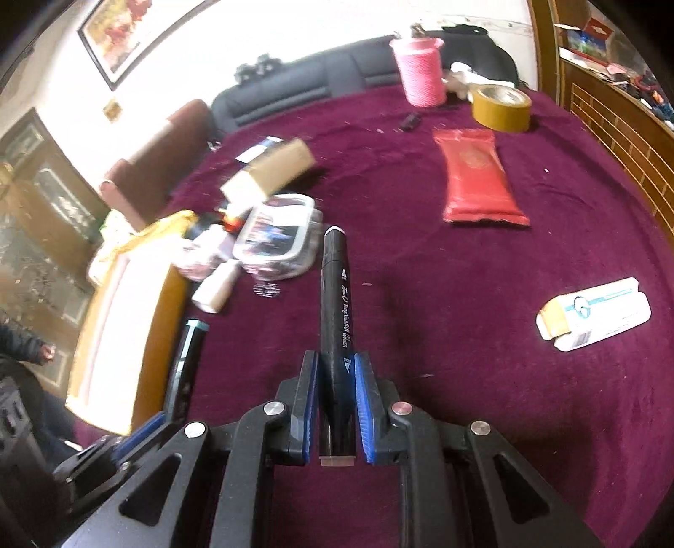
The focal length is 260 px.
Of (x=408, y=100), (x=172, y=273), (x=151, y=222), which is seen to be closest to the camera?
(x=172, y=273)

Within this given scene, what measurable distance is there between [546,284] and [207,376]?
1.052ft

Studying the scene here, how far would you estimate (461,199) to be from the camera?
0.215 meters

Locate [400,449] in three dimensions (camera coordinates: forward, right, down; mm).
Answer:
(63, 20, 46)

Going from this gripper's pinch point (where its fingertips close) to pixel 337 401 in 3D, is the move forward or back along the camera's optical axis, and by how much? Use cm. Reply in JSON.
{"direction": "back", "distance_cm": 2.9}

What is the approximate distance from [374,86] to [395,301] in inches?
54.84

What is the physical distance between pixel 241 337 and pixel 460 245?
0.724ft

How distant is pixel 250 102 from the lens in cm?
119.4

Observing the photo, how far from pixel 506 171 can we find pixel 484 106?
156 millimetres

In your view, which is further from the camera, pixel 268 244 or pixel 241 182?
pixel 241 182

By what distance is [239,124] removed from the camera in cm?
131.0

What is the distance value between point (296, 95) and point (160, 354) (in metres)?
1.490

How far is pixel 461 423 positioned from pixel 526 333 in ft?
0.272

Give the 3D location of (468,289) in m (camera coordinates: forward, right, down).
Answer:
(0.188, 0.109, -0.001)

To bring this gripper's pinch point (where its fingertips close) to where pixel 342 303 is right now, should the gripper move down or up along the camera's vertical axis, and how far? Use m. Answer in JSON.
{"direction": "up", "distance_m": 0.030}

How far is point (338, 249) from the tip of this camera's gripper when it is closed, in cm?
6.5

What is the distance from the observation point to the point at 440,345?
0.174 m

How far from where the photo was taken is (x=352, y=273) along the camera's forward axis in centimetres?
23.3

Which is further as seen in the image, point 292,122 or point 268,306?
point 292,122

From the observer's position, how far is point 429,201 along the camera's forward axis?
0.251 m

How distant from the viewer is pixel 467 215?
213mm

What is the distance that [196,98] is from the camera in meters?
1.335

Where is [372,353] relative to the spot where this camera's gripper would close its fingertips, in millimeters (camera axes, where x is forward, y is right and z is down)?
(59, 29, 10)

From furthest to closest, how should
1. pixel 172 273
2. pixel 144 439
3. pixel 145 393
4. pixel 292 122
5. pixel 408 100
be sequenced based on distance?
pixel 292 122, pixel 408 100, pixel 172 273, pixel 145 393, pixel 144 439

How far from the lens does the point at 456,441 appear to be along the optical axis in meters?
0.063

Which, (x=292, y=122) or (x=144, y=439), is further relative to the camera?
(x=292, y=122)

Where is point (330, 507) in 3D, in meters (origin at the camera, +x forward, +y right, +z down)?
(0.134, -0.002, 0.150)
